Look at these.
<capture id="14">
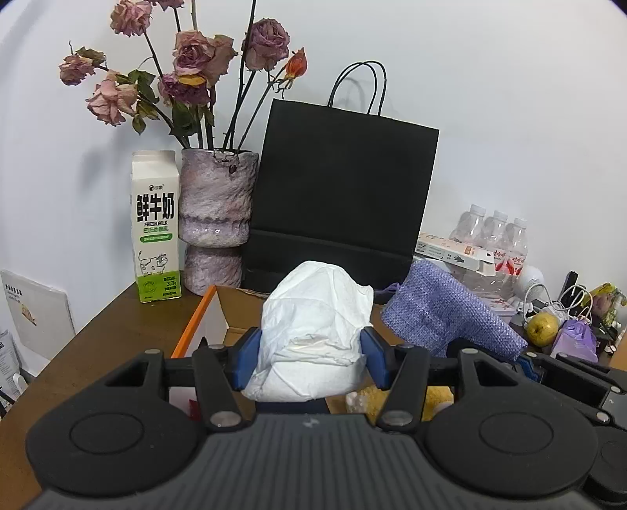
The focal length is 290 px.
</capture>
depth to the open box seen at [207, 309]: 32.2 cm.
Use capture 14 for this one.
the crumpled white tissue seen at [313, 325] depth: 15.0 cm.
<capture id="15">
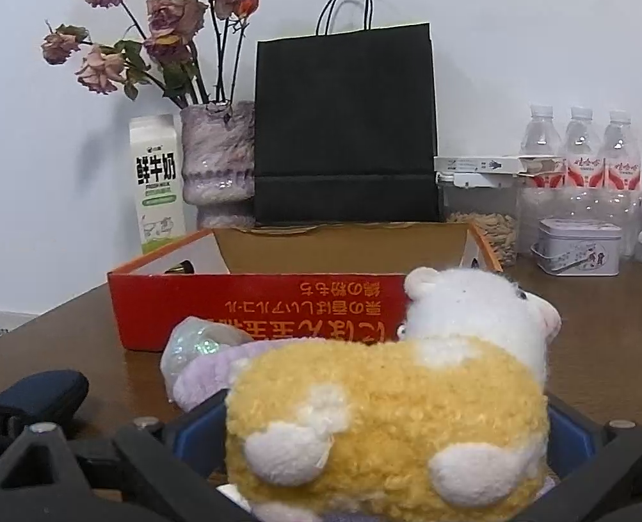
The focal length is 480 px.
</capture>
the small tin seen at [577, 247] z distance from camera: 53.3 cm.
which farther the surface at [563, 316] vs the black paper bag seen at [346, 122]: The black paper bag seen at [346, 122].
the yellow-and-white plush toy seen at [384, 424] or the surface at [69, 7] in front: The yellow-and-white plush toy seen at [384, 424].
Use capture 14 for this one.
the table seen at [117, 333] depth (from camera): 32.8 cm.
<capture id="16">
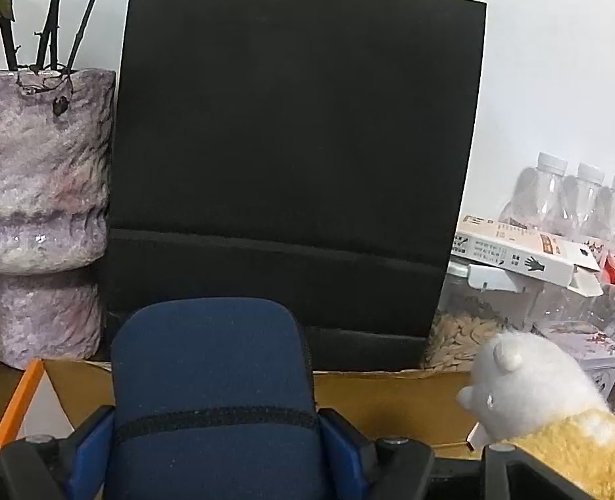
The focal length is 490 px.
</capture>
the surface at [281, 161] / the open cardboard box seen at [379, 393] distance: 16.8 cm.
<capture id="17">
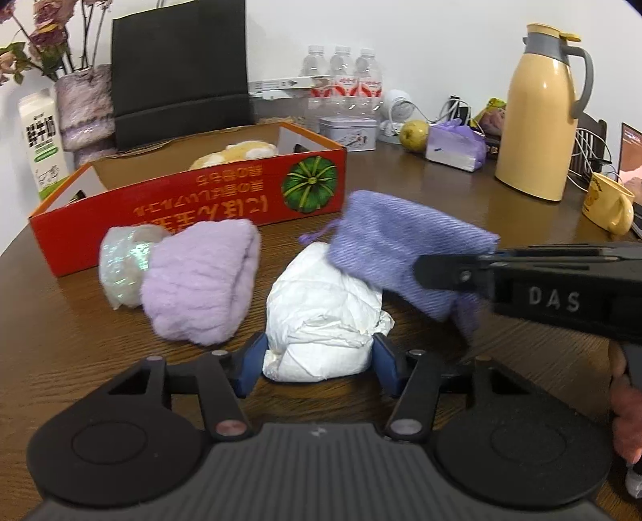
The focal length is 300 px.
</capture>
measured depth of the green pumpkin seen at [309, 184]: 28.5 cm.
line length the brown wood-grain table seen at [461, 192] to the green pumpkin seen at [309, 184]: 23.6 cm.
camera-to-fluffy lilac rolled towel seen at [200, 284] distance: 14.6 cm.
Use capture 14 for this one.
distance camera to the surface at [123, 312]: 37.4 cm.
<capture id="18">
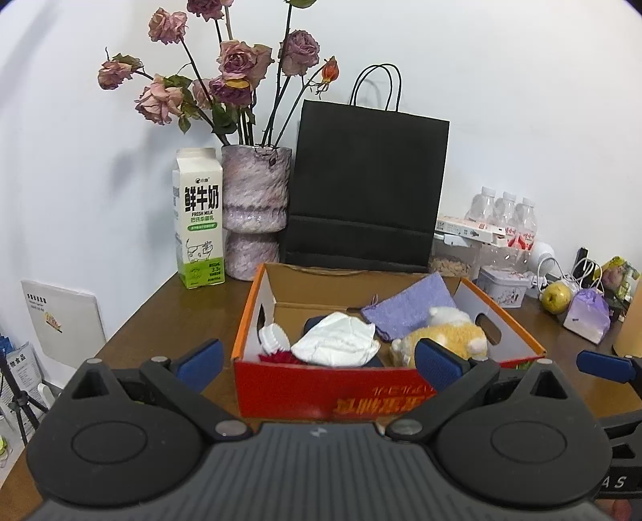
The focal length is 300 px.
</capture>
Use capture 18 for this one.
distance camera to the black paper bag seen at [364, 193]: 48.2 cm.
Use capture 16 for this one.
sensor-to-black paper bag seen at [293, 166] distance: 33.6 cm.
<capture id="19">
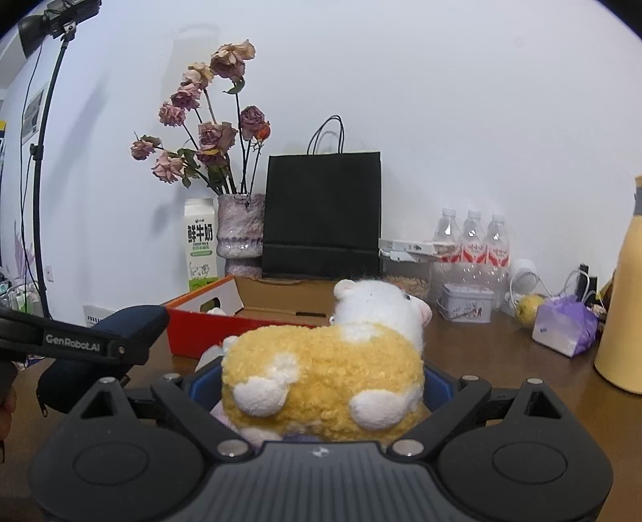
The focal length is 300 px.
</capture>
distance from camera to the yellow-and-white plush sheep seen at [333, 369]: 9.1 cm.
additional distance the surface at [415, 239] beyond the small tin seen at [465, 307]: 13.0 cm.
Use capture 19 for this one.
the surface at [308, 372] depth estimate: 9.2 cm.
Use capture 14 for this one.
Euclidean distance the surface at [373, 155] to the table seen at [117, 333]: 43.8 cm.
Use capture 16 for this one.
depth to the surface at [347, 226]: 35.2 cm.
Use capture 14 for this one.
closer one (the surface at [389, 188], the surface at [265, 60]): The surface at [265, 60].
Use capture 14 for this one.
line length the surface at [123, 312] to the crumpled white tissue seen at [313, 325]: 36.8 cm.
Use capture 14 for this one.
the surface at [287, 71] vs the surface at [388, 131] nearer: The surface at [287, 71].
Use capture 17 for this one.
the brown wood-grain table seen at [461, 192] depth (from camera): 38.5 cm.
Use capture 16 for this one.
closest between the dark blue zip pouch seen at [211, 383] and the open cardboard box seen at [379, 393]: The dark blue zip pouch.
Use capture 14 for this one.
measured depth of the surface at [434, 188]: 51.3 cm.
